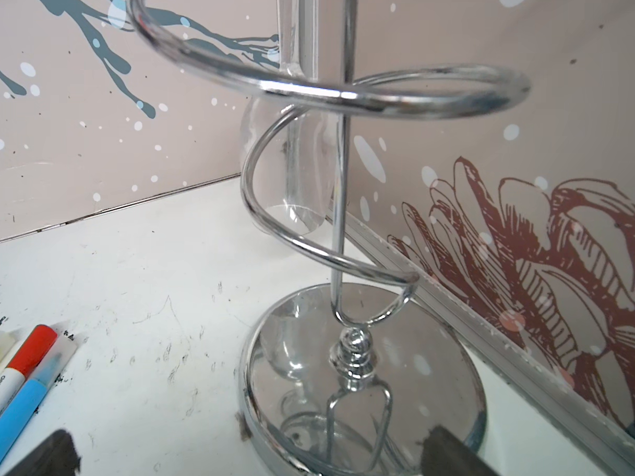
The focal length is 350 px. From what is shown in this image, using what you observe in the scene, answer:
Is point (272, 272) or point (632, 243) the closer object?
point (632, 243)

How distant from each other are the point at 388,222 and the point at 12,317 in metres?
0.391

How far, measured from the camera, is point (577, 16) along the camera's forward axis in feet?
0.738

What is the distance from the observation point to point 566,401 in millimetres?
284

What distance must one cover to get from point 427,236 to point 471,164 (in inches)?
3.51

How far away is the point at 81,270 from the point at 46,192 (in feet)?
0.511

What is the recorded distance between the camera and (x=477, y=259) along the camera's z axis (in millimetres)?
335

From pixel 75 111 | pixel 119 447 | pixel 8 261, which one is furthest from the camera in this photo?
pixel 75 111

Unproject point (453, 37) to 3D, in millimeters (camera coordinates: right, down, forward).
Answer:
(97, -138, 289)

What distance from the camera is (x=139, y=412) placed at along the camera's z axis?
210mm

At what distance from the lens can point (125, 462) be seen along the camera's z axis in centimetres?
18.5

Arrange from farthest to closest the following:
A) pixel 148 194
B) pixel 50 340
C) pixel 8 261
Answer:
pixel 148 194 → pixel 8 261 → pixel 50 340

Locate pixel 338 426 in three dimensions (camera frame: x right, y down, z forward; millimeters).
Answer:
(10, 98, 200)

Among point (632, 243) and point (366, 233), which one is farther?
point (366, 233)

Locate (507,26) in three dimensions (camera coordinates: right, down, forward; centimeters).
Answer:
(11.7, -12.6, 25.6)

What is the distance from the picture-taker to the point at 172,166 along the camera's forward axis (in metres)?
0.464

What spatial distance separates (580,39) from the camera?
22.7 centimetres

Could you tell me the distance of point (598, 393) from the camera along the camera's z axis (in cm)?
28.5

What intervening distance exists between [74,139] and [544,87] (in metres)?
0.455

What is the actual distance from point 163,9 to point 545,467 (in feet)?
1.624

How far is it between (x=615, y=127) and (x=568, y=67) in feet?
0.132

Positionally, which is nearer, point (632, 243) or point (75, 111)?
point (632, 243)

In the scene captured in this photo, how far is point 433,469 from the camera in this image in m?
0.097
